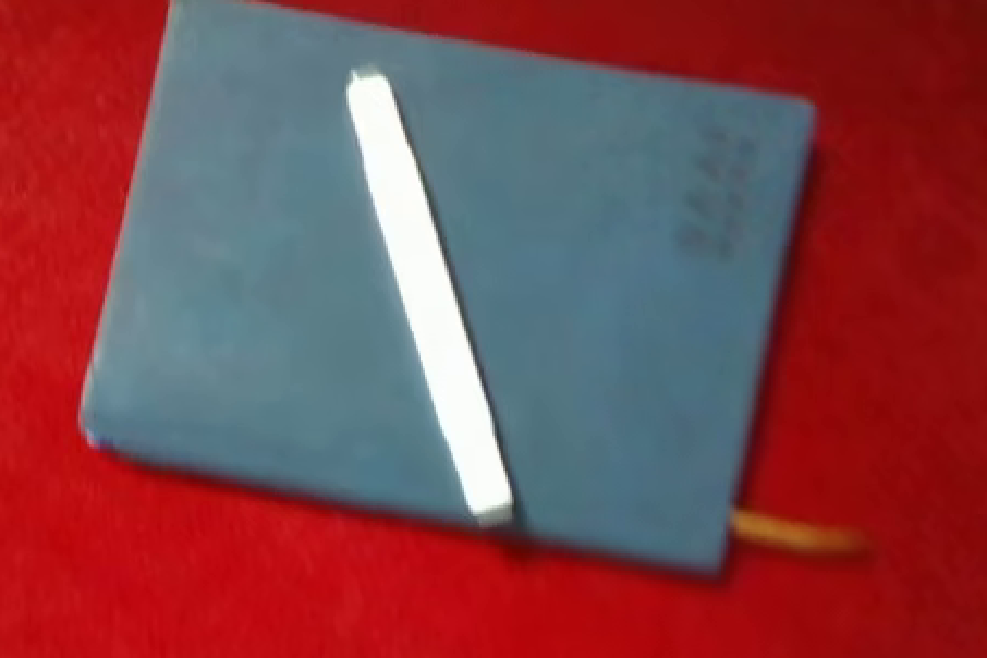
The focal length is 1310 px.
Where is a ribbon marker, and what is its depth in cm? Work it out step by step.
Location: (798, 537)
Endpoints: (731, 523), (861, 549)
Size in pixels = sqrt((861 - 731)^2 + (549 - 523)^2) = 133 px
True size: about 4.5 cm
Depth = focal length * true size / size in pixels = 1310 * 4.5 / 133 = 44.3 cm
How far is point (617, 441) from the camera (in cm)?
42.1
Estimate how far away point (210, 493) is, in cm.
44.2
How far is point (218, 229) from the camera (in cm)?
43.2
